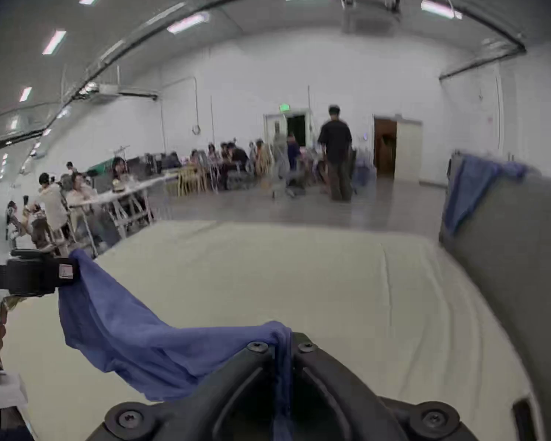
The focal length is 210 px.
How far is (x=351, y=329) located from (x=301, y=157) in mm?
3714

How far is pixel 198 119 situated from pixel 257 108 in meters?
2.388

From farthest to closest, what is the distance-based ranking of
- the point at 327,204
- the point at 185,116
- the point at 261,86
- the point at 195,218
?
the point at 185,116 > the point at 261,86 > the point at 327,204 > the point at 195,218

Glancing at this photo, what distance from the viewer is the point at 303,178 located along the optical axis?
163.49 inches

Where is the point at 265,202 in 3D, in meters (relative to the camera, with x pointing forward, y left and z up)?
(3.784, 0.187, 0.318)

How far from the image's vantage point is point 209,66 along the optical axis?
6283 mm

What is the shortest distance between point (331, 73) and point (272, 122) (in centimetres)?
259.3

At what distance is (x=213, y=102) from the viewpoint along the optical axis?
6.794 meters

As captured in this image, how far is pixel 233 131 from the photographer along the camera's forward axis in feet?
23.145

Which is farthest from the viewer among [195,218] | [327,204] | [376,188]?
[376,188]

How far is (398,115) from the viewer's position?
547.1cm

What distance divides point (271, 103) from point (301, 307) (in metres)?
7.155

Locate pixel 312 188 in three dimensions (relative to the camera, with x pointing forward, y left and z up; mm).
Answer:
(4426, -792, 699)

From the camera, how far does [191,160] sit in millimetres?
5686

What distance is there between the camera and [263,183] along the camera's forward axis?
208.97 inches

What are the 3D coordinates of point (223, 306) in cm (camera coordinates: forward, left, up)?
(63.2, 17.1, -27.9)

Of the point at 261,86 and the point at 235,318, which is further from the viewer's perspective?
the point at 261,86

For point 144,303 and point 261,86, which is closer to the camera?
point 144,303

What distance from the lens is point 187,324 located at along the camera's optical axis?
551 millimetres

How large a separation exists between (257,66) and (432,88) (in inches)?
229.97

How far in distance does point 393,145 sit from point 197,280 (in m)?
7.242

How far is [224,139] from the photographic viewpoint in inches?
284.51
